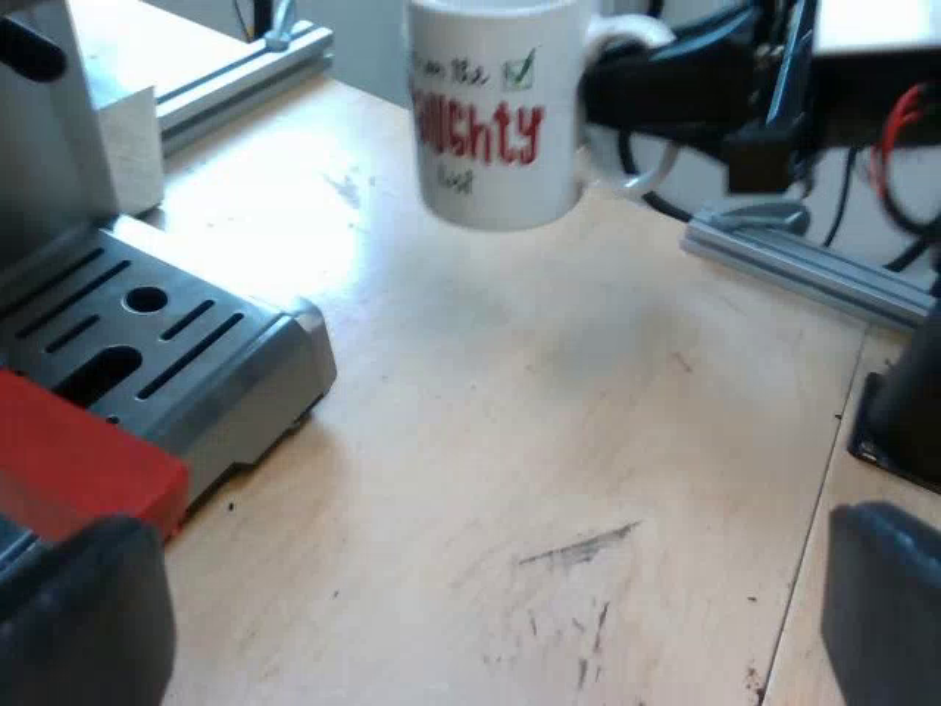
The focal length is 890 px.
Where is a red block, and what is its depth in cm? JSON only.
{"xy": [74, 469], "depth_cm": 16.4}
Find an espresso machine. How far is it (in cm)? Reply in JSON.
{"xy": [200, 368], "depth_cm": 38.1}
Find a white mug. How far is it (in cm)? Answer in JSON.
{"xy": [494, 65], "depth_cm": 34.2}
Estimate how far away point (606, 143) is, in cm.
37.6
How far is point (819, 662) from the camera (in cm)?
39.0
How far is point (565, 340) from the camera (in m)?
0.524
